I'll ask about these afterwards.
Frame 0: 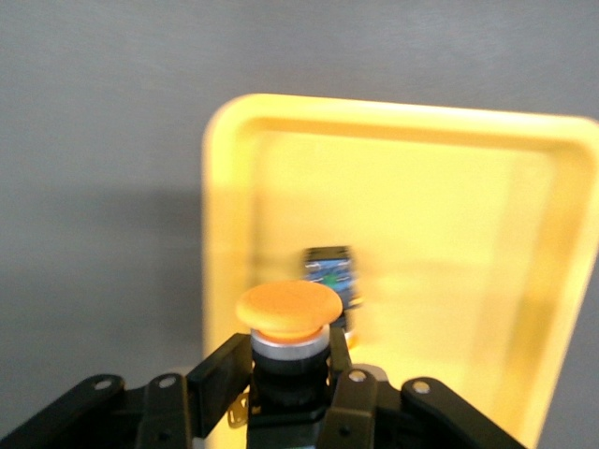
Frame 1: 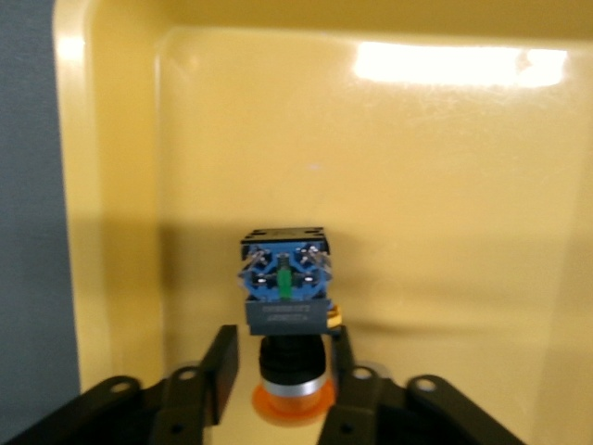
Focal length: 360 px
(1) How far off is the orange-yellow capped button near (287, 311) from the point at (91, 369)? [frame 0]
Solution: 11.5 inches.
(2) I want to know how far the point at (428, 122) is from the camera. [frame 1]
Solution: 6.1 inches.
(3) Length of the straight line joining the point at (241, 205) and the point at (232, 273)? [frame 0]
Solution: 2.0 inches.
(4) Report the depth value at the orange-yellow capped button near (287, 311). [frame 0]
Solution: 5.1 inches.
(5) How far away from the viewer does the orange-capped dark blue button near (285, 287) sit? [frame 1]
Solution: 5.4 inches.
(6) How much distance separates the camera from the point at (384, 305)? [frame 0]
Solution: 11.6 inches.
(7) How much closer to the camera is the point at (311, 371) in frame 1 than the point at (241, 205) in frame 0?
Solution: 4.7 inches.
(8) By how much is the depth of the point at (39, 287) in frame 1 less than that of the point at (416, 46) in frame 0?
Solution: 2.4 inches.
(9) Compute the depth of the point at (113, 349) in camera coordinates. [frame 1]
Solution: 5.8 inches.
